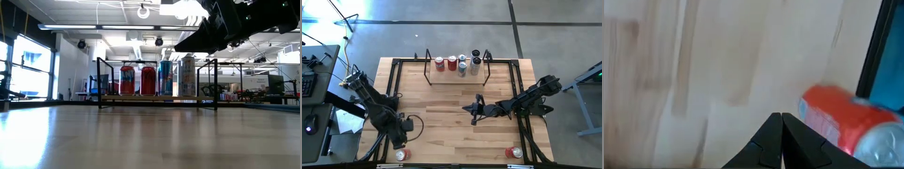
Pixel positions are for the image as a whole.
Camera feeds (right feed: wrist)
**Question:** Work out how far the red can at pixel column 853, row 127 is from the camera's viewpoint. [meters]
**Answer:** Roughly 0.180 m.

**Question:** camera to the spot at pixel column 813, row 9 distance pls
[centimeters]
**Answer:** 26.5 cm or so.

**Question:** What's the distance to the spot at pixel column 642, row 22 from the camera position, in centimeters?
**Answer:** Close to 24.2 cm.

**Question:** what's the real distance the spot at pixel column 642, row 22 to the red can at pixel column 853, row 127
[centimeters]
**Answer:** Straight line: 23.5 cm.

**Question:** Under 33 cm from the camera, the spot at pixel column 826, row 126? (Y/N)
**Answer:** Y

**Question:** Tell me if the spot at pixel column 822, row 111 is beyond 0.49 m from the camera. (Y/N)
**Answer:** N

